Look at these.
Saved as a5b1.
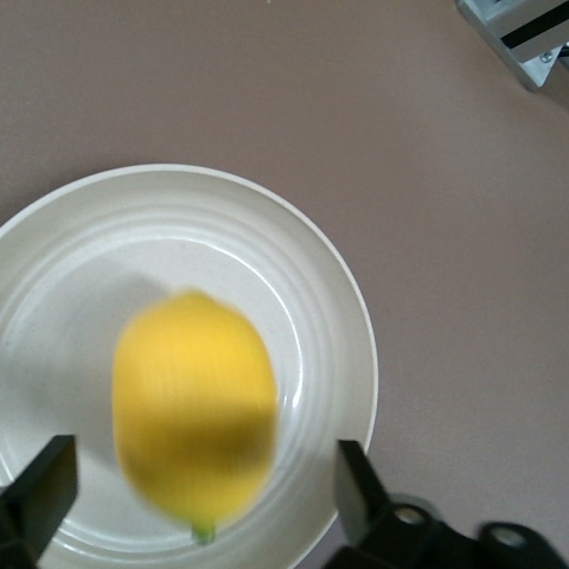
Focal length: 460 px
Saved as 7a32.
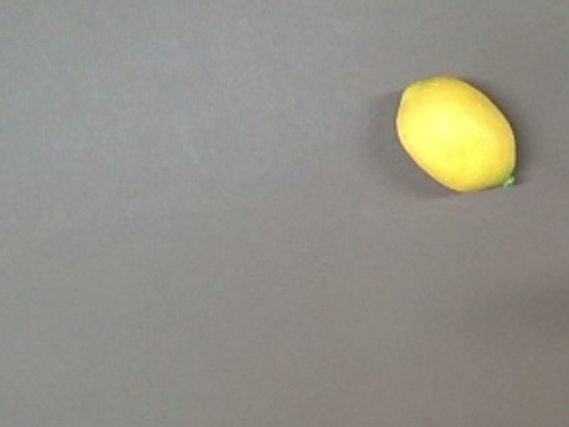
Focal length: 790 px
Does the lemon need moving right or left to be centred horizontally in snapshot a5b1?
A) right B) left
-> A
